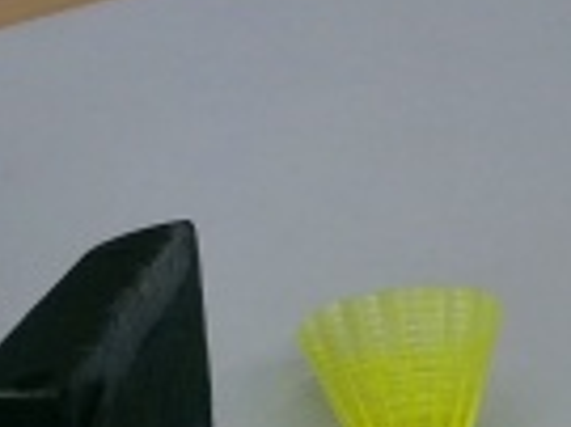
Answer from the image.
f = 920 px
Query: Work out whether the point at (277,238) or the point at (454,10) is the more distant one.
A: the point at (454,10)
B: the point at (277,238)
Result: A
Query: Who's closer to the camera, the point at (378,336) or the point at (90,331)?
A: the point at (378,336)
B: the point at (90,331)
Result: B
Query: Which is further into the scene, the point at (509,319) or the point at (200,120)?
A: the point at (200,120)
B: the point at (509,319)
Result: A
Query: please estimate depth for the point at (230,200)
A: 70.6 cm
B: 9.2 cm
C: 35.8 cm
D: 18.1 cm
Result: C
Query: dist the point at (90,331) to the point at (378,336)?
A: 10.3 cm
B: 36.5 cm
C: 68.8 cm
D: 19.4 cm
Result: D
